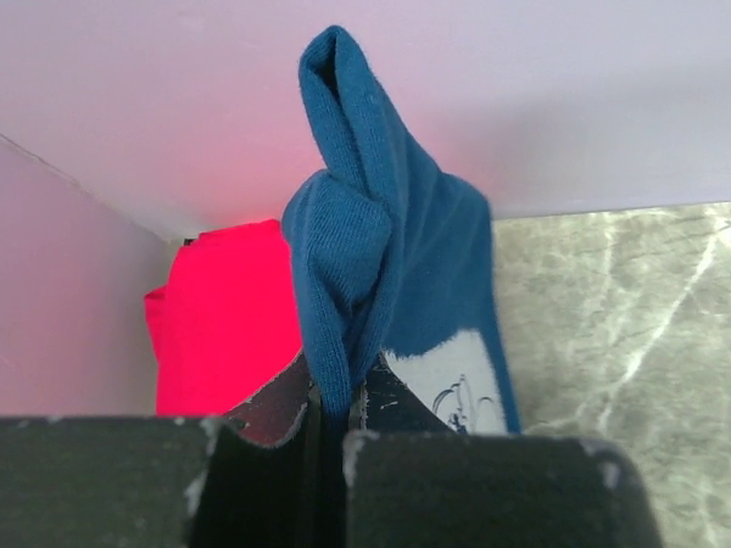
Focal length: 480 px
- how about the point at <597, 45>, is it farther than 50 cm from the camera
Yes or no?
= no
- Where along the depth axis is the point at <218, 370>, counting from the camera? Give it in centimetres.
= 36.0
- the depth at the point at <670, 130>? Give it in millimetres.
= 278
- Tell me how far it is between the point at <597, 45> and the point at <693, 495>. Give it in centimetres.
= 28.0
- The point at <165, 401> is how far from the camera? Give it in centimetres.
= 36.5
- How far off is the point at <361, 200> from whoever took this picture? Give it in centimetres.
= 10.0
